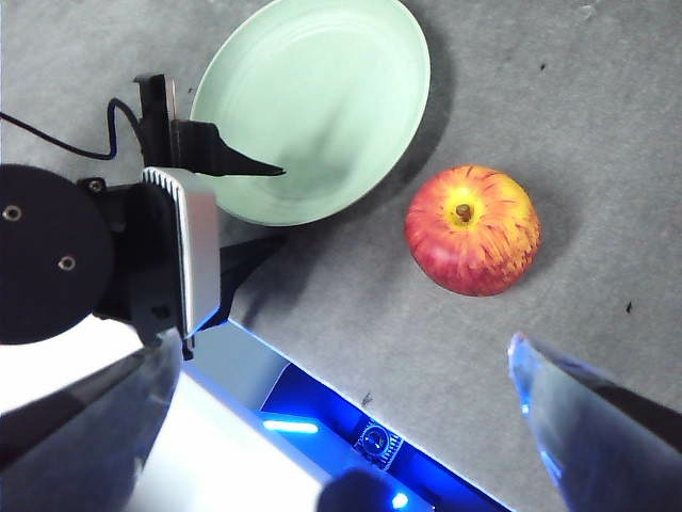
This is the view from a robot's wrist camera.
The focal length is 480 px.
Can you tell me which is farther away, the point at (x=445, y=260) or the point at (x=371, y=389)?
point at (x=371, y=389)

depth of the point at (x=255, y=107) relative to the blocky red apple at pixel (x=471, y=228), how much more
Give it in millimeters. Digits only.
164

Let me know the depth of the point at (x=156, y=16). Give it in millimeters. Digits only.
497

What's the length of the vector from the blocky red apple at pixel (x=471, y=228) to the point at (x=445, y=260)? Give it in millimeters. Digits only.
21

